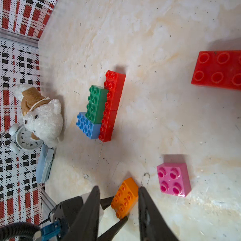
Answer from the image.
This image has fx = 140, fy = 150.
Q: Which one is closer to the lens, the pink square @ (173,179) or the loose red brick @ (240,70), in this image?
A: The loose red brick.
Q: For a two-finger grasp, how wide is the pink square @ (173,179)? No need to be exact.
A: ~4 centimeters.
